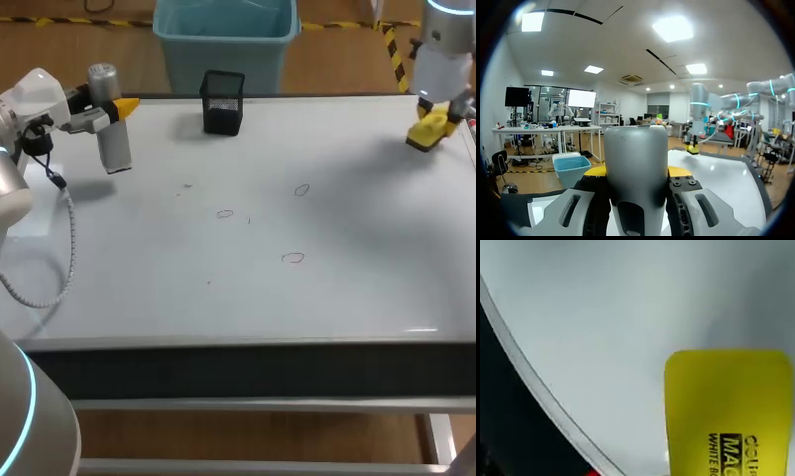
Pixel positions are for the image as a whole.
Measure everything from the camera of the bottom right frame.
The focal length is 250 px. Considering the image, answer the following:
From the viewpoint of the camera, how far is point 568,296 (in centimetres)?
19.5

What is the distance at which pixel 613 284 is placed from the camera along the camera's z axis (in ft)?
0.589

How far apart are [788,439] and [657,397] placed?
0.101 metres

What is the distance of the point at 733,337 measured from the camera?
147 millimetres

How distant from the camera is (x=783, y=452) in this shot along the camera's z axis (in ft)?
0.238

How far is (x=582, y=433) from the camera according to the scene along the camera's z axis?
189 mm

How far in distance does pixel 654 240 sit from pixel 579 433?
6.03 inches

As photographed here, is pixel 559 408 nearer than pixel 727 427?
No

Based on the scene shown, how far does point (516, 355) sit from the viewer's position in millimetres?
218

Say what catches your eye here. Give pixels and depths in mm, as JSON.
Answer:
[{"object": "eraser", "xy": [728, 450], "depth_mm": 78}]

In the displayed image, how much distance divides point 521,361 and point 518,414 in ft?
0.160

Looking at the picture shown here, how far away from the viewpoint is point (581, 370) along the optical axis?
18.8 centimetres

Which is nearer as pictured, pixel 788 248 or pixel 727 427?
pixel 727 427

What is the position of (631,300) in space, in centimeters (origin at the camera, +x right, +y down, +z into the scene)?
(-0.6, -4.0, 17.4)

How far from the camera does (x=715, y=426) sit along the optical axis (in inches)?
3.18

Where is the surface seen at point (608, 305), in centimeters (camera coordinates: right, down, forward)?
(-2.3, -3.8, 18.1)

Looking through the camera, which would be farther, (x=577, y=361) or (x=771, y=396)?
(x=577, y=361)
